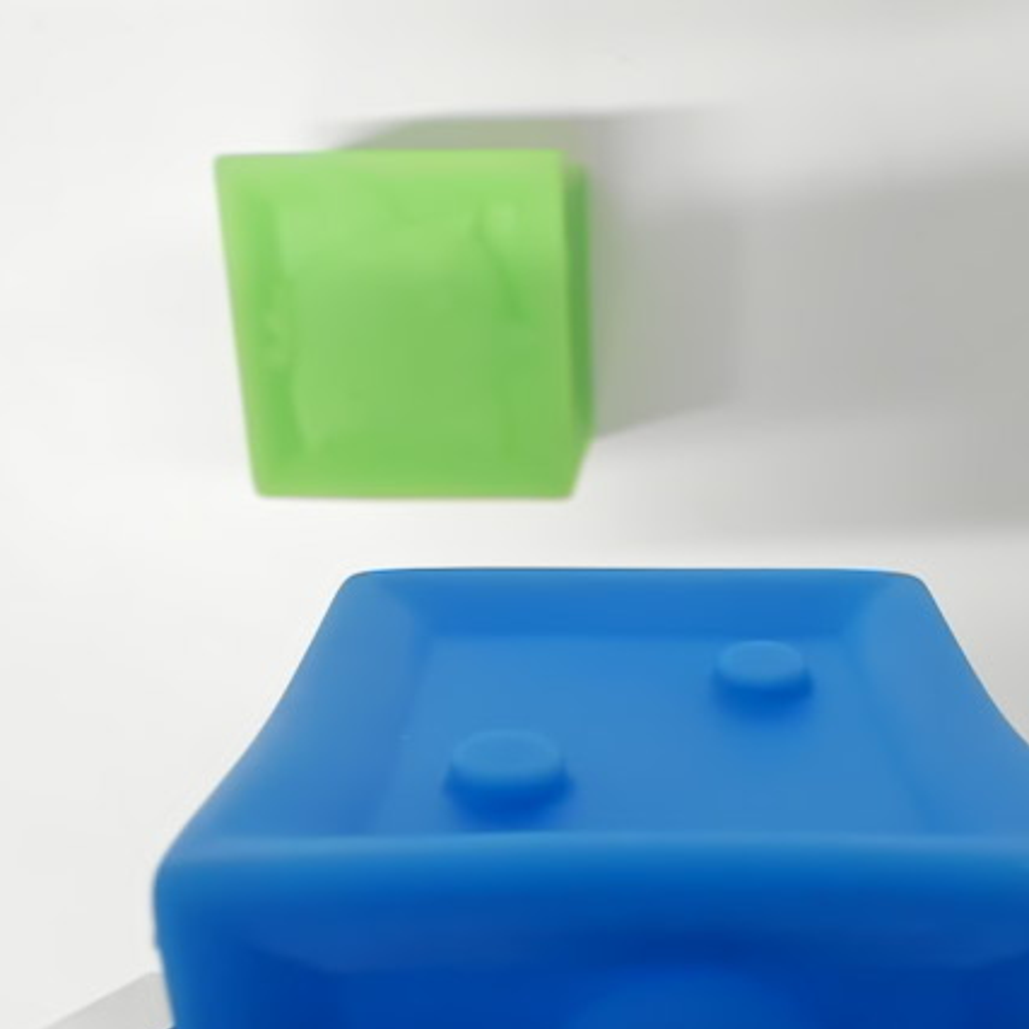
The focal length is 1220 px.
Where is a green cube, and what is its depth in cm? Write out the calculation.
Location: (408, 287)
Edges: (403, 153), (403, 495)
Apparent span = 495 - 153 = 342 px
Real span ≈ 5.5 cm
Distance = focal length · real span / apparent span = 1220 · 5.5 / 342 = 19.6 cm
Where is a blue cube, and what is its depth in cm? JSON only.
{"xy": [750, 945], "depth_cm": 7.2}
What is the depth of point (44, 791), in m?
0.280
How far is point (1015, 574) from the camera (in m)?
0.260
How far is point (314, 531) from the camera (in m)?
0.260
